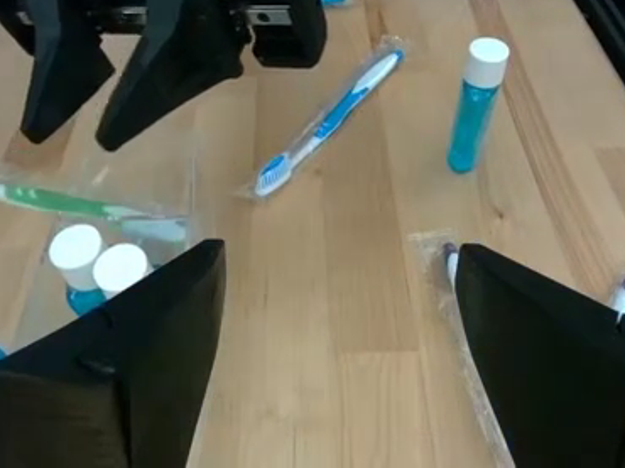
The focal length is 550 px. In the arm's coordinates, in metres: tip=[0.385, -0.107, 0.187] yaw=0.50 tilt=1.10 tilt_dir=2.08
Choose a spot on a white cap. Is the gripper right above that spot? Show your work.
White cap: at (483, 71)
Where the gripper would land: below the image
Error right in the image: about 0.099 m
Error up in the image: about 0.193 m
Image right, in the arm's axes = (cos(yaw), sin(yaw)) = (cos(0.50), sin(0.50)) = (0.878, 0.479)
Image up, in the arm's axes = (-sin(yaw), cos(yaw)) = (-0.479, 0.878)
Move = error right * image right + error up * image up = 0.099 * (0.878, 0.479) + 0.193 * (-0.479, 0.878) = (-0.006, 0.217) m
Goal = tip + move = (0.385, -0.107) + (-0.006, 0.217) = (0.379, 0.110) m
Distance to move = sqrt((-0.006)^2 + 0.217^2) = 0.217 m
Lined up (within 0.02 m)? 0.217 >= 0.02, so no
